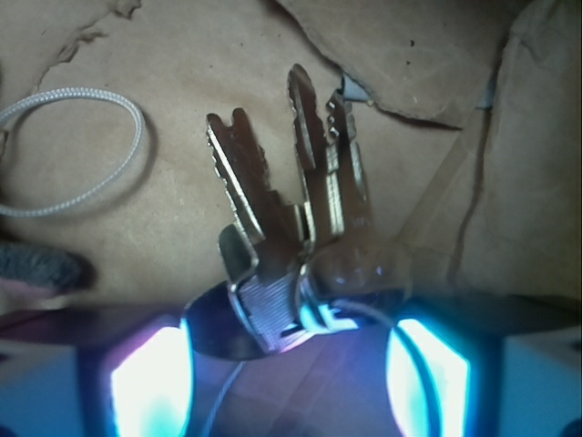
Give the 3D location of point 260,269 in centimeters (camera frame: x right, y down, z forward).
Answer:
(-0.3, 1.0, 6.3)

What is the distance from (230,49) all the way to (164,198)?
3.8 centimetres

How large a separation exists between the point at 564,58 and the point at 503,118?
20 mm

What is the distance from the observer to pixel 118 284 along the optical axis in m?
0.064

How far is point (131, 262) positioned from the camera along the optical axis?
65 mm

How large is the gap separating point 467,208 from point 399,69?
0.039m

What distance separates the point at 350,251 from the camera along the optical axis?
65 millimetres

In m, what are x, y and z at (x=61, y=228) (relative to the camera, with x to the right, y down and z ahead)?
(-0.047, 0.001, 0.063)

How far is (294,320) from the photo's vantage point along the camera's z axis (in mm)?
63

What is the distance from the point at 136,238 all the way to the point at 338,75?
6.1 centimetres

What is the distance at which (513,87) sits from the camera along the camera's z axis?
7.0 centimetres

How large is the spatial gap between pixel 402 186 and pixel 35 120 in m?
0.088

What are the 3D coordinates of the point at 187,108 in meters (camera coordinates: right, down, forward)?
(-0.021, -0.026, 0.068)

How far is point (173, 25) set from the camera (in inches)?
2.68

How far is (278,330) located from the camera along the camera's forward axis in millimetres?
63

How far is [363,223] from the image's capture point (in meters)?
0.071

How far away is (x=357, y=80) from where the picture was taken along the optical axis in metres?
0.073
